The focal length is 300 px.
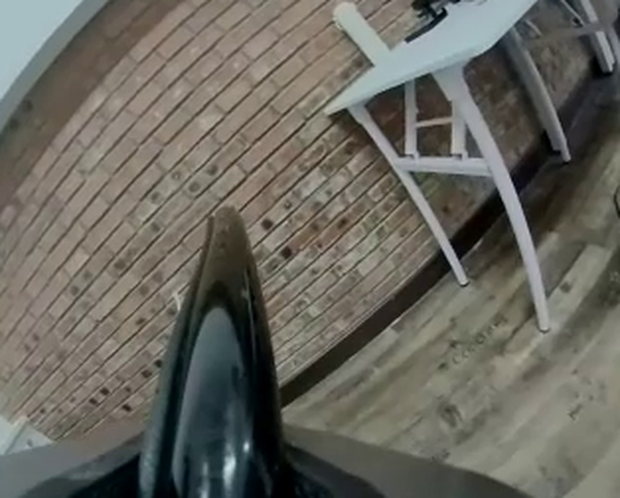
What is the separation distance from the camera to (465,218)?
111.7cm

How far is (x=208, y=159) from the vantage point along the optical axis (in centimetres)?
79.9

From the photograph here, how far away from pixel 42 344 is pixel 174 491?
1170 millimetres

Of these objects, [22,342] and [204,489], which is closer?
[204,489]

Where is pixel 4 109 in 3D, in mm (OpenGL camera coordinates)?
(-779, 414, -488)

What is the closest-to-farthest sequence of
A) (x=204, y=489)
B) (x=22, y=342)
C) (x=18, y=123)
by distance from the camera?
(x=204, y=489) → (x=18, y=123) → (x=22, y=342)

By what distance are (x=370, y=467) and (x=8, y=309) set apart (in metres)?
1.226

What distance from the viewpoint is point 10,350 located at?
70.7 cm

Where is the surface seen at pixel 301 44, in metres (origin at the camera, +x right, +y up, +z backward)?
(0.008, 0.591, -0.802)

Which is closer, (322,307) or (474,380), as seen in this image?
(474,380)

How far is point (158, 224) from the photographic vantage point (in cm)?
79.6

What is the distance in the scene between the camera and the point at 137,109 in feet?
2.303

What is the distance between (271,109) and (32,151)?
738 millimetres

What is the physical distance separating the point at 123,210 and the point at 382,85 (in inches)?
29.12

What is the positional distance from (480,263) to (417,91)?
0.640 meters

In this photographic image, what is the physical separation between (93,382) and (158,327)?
383 mm

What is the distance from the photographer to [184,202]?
80.6 centimetres

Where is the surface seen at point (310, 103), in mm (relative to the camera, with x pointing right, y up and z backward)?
(20, 420, -852)

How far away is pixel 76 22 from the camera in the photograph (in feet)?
1.694

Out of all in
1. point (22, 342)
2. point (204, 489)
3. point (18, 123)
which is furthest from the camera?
point (22, 342)

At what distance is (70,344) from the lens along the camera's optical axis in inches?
30.87

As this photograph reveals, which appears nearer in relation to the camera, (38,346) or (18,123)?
(18,123)

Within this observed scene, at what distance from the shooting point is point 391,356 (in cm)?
100.1
